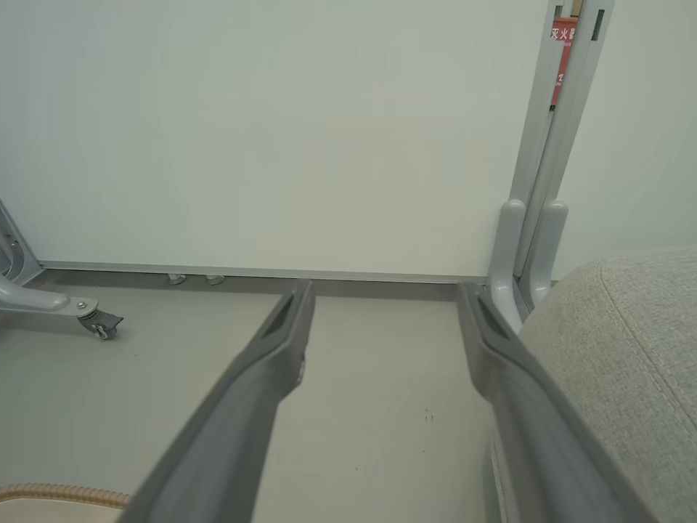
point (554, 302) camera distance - 28 centimetres.
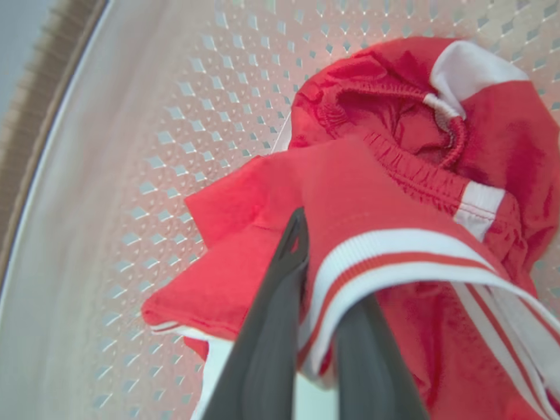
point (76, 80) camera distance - 10 centimetres.
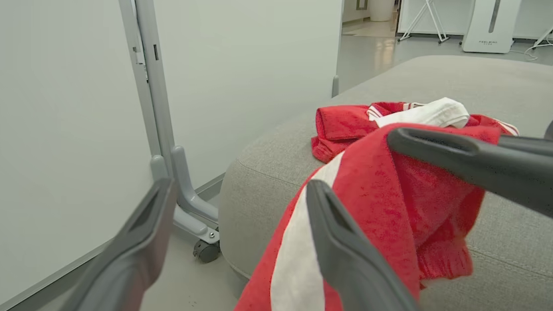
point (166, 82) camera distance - 77 centimetres.
